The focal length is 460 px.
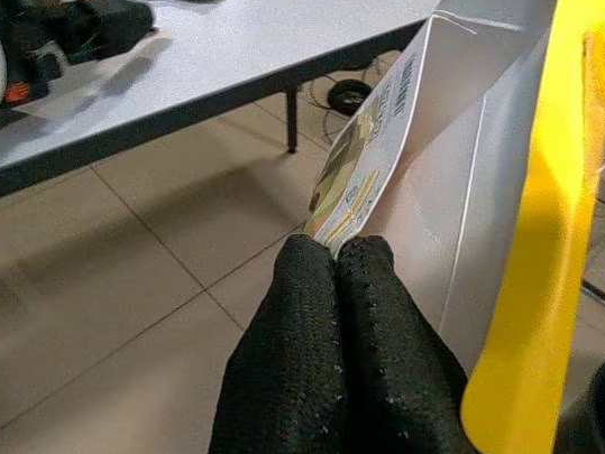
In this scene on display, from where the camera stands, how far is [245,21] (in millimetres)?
305

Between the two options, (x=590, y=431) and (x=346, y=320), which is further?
(x=590, y=431)

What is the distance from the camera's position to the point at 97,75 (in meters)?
0.256

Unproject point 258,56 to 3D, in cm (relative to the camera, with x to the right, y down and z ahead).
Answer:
(-2.7, -10.4, 27.4)

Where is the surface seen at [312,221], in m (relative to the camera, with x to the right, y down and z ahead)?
(0.003, -0.002, 0.133)

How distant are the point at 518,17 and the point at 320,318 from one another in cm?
8.7

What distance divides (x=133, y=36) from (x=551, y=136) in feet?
0.762

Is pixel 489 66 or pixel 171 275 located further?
pixel 171 275

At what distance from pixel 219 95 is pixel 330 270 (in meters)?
0.195

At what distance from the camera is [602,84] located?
0.247ft

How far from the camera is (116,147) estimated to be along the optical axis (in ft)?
0.758

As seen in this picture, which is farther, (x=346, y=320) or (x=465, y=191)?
(x=465, y=191)

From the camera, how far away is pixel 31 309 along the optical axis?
93.9 centimetres

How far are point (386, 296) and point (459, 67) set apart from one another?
0.076m

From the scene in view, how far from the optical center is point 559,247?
6.5cm

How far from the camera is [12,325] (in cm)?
91.8

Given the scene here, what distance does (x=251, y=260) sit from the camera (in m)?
1.029

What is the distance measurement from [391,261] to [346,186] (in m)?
0.041

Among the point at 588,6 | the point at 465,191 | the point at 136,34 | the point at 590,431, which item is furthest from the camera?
the point at 590,431

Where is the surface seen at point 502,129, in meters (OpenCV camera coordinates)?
(0.045, -0.022, 0.101)

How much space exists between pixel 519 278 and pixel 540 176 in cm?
1.7

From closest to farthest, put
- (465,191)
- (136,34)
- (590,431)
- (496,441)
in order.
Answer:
(496,441), (465,191), (136,34), (590,431)

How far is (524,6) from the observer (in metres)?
0.101
